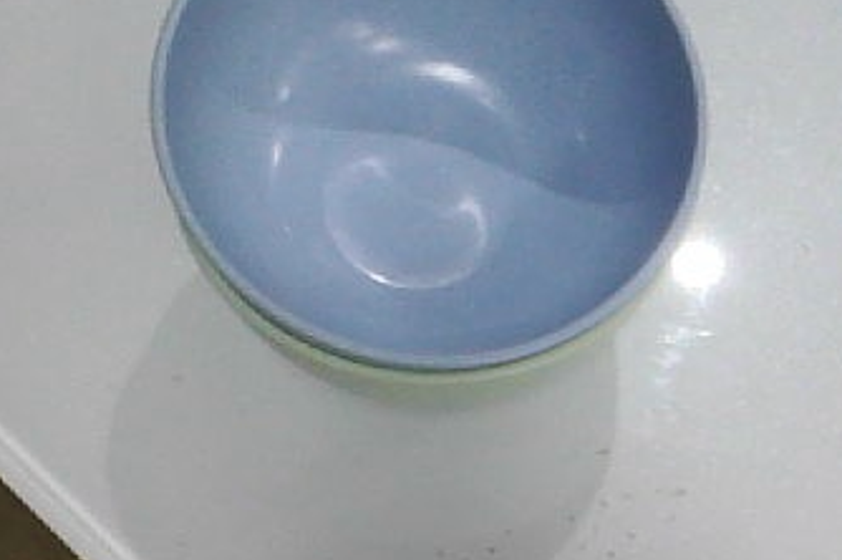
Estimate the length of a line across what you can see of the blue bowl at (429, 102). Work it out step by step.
Actual span: about 13.6 cm
Opposite edges: (155, 119), (699, 119)
Span in pixels = 699 - 155 = 544 px
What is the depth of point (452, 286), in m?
0.361
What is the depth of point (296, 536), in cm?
34.3
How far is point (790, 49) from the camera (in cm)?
41.8
